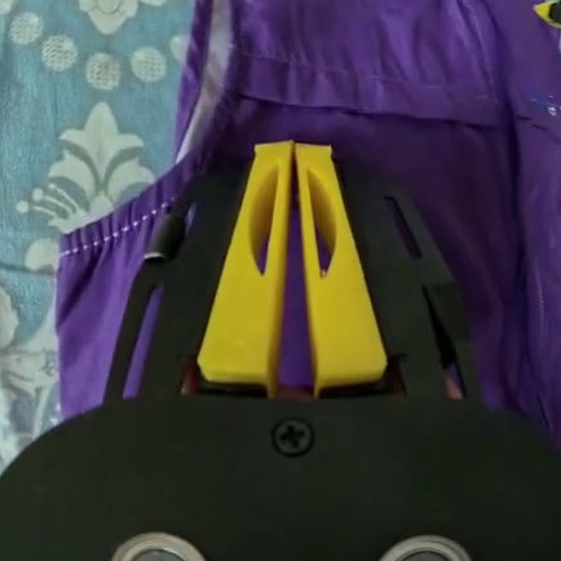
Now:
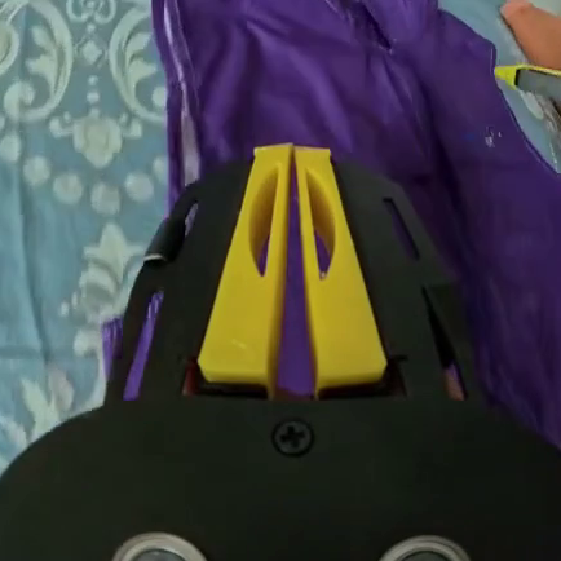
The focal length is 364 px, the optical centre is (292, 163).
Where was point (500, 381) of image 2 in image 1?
[527, 379]
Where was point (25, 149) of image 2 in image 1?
[19, 3]
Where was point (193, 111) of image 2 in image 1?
out of view
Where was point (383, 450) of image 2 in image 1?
on the gripper
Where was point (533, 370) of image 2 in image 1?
[558, 372]
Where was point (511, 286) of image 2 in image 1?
[554, 273]
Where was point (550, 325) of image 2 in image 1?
out of view
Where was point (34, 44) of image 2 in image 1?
out of view
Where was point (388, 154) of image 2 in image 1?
[452, 91]
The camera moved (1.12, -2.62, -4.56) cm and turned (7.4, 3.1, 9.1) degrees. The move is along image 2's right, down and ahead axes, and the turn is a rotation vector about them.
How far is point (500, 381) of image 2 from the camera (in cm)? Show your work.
Same point in image 1: (527, 379)
Lens distortion: too large to triangulate
Depth by eye ≈ 23.0 cm
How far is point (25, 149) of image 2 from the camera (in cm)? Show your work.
Same point in image 1: (19, 3)
Lens distortion: too large to triangulate
Depth by eye ≈ 17.2 cm
